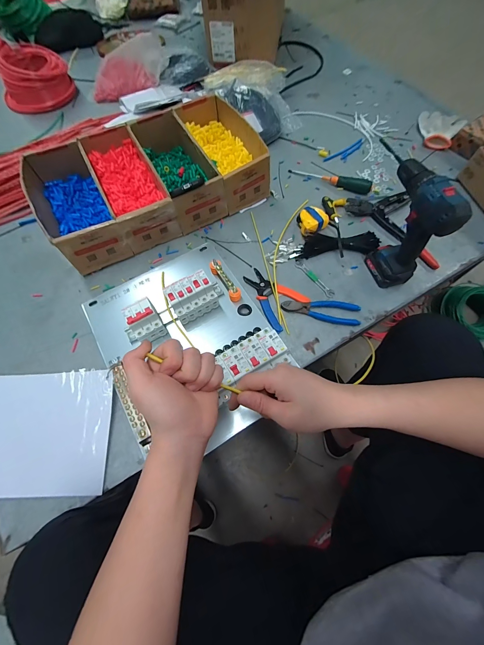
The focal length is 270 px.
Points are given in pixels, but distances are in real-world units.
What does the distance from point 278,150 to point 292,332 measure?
0.61 meters

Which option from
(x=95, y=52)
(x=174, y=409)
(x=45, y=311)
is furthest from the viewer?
(x=95, y=52)

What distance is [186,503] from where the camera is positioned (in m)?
0.27

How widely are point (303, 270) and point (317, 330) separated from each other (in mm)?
155

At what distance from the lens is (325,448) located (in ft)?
2.81

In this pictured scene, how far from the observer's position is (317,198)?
0.72m

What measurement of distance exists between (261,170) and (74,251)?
1.525ft

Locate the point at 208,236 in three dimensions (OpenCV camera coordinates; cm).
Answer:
(-8.5, -21.8, 67.7)

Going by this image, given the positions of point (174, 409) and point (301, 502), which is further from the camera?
point (301, 502)

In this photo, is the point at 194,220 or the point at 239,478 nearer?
the point at 194,220

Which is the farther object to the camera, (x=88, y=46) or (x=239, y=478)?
(x=88, y=46)

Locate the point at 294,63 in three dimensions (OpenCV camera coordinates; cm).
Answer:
(20.7, -103.0, 105.7)

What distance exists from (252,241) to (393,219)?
37.6 cm

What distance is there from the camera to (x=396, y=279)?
22.48 inches

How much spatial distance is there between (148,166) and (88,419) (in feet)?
1.91

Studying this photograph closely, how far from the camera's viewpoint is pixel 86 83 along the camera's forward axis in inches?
39.72

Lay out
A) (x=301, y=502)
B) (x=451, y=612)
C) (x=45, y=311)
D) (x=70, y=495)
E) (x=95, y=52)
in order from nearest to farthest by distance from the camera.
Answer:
(x=451, y=612), (x=70, y=495), (x=45, y=311), (x=301, y=502), (x=95, y=52)

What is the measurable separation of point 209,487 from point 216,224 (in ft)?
2.50

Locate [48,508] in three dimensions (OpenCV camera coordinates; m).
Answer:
(-0.312, 0.299, 0.429)

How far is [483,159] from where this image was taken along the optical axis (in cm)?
68.2

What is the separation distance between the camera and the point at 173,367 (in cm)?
29.3

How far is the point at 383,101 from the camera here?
0.93 meters

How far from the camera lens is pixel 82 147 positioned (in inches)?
25.73
